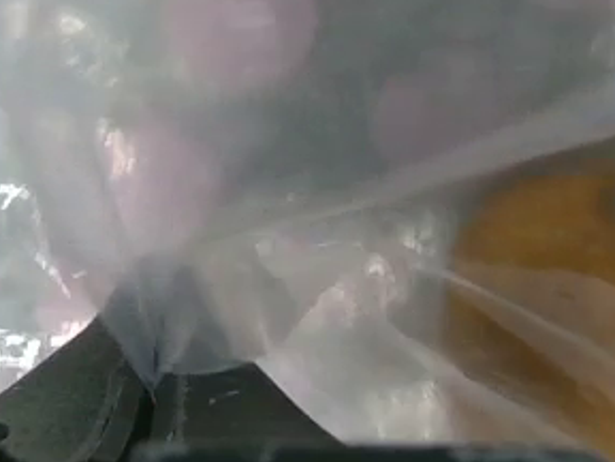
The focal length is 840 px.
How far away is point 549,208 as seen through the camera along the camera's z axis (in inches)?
5.78

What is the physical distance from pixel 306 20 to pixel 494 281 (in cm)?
5.5

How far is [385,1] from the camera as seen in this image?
0.465 ft

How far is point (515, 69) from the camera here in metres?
0.15

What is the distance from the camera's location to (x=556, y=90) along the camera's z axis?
14.8 cm

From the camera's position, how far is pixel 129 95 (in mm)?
157

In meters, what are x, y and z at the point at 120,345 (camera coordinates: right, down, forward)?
(-0.023, 0.014, 0.101)

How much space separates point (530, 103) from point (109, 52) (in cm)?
7.6

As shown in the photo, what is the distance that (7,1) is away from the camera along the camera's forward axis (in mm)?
149

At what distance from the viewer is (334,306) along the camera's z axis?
0.526 feet

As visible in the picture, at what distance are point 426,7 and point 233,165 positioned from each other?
0.05 meters

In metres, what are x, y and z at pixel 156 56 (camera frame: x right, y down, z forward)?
(-0.028, -0.032, 0.152)

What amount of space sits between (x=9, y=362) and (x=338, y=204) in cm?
9.9

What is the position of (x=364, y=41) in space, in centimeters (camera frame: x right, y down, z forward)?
(1.0, -3.3, 14.6)

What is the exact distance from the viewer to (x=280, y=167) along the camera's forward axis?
162mm

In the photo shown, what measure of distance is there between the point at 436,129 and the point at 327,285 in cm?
3.5

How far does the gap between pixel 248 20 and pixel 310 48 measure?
12 mm

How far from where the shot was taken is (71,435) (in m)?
0.07
